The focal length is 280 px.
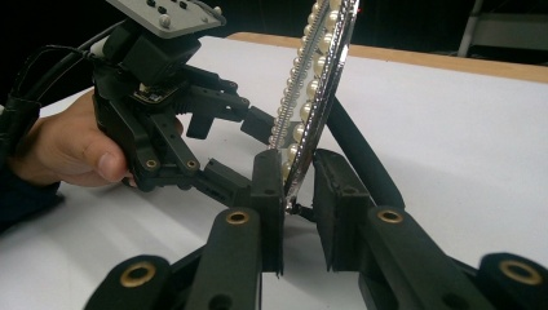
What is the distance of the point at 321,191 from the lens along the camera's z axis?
0.300 feet

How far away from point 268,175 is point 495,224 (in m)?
0.198

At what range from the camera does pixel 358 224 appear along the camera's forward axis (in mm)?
77

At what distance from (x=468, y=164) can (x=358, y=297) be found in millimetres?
159

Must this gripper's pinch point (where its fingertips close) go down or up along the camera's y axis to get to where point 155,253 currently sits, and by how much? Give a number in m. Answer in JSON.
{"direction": "down", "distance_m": 0.065}

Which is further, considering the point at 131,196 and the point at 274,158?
the point at 131,196

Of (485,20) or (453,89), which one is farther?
(485,20)

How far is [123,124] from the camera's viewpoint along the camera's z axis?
0.165 meters

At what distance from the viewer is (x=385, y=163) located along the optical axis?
25.2cm

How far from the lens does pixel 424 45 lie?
5.027 feet

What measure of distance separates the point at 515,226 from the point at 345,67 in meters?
0.286

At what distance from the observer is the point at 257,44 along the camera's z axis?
52.7 centimetres

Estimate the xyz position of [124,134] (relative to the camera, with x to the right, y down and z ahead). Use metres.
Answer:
(-0.089, -0.013, 0.168)

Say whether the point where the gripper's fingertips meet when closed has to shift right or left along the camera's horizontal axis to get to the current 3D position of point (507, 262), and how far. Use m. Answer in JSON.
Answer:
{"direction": "right", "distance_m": 0.038}

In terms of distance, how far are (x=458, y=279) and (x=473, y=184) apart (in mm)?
218

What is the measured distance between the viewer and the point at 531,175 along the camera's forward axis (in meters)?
0.226

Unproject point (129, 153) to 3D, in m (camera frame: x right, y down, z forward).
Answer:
(-0.088, -0.002, 0.172)

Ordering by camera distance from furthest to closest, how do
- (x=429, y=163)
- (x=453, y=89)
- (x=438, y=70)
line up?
(x=438, y=70) → (x=453, y=89) → (x=429, y=163)

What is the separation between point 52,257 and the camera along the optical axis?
0.215 m

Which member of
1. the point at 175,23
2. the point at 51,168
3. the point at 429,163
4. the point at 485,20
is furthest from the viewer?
the point at 485,20

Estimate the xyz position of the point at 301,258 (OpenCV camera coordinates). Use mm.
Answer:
(20, 71, 192)

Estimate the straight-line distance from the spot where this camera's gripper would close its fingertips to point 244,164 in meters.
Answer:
0.166

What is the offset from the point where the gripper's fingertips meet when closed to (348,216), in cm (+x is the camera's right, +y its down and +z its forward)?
(1.2, 0.8, -3.6)

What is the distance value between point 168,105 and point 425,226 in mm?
200

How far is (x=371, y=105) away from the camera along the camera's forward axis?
326 millimetres

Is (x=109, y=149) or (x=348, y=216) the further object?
(x=109, y=149)

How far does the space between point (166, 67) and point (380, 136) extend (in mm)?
208
